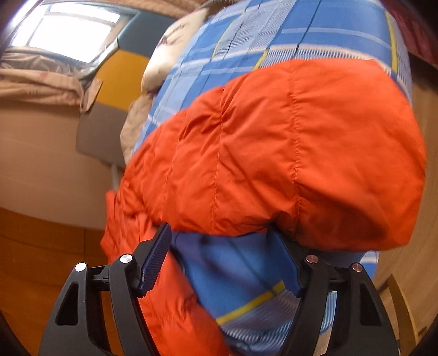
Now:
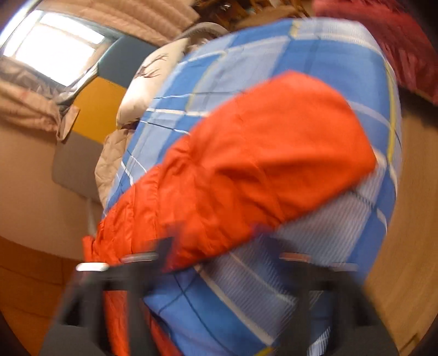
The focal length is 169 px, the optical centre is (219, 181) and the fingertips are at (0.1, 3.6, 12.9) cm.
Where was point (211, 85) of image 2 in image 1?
[234, 35]
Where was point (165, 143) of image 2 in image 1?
[191, 86]
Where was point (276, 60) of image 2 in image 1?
[287, 11]
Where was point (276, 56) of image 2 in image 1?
[287, 7]
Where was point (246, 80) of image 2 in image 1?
[262, 27]
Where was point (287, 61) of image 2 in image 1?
[297, 10]
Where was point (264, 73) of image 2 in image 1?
[277, 20]
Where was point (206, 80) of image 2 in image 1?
[229, 32]
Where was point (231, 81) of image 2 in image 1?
[250, 29]
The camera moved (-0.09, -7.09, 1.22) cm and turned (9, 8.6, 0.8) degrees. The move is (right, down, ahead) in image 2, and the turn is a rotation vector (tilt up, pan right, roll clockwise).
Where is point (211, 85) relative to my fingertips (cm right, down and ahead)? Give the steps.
Same point in image 1: (234, 35)
Lens distortion: too large to triangulate
Estimated depth ≈ 25.1 cm
Right of the camera ≈ -1.3 cm
Down from the camera ≈ -16.2 cm
Offset = (right, down, depth) - fingertips = (-1.3, -16.2, 25.1) - (0.1, 3.6, 12.9) = (-1.4, -19.8, 12.2) cm
Between the fingers? no
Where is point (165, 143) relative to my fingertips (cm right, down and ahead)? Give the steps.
Same point in image 1: (191, 86)
Lens distortion: too large to triangulate
Estimated depth ≈ 28.6 cm
Right of the camera ≈ -9.7 cm
Down from the camera ≈ -7.0 cm
Offset = (right, down, depth) - fingertips = (-9.7, -7.0, 28.6) - (0.1, 3.6, 12.9) = (-9.8, -10.6, 15.7) cm
Between the fingers? no
